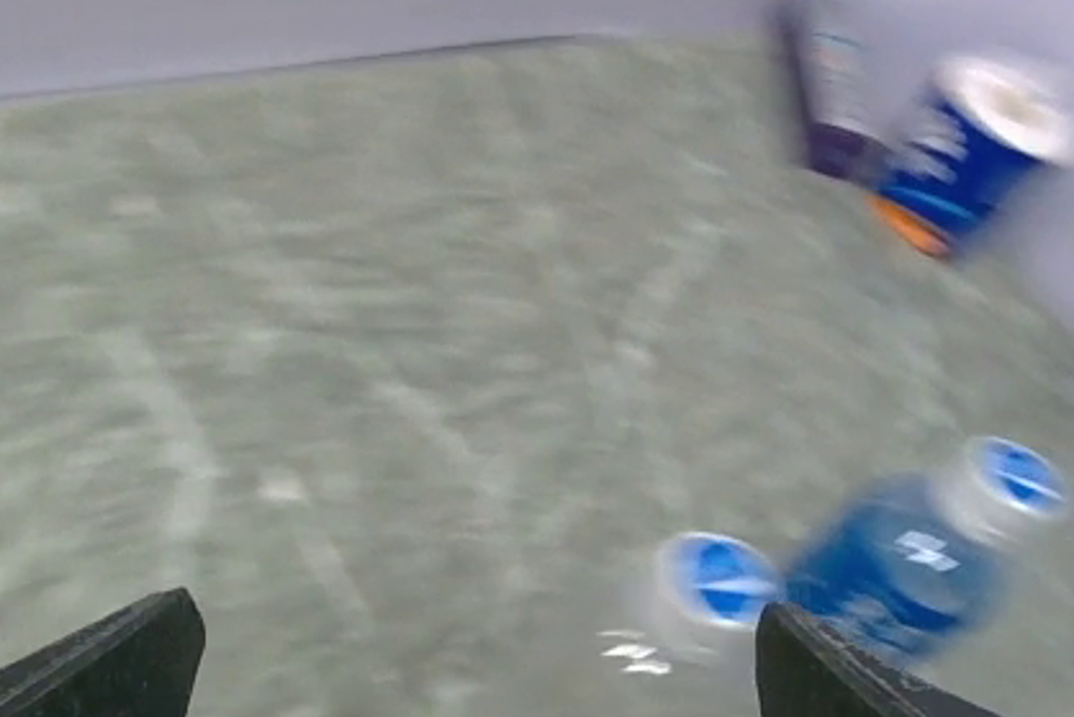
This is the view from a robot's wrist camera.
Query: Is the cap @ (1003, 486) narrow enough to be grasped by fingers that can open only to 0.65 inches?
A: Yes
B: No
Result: B
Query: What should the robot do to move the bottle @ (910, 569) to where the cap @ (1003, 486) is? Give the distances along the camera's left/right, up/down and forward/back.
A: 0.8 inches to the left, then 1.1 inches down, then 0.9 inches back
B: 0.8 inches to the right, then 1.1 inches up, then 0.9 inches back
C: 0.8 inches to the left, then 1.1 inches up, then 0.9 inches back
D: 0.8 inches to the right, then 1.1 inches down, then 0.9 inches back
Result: B
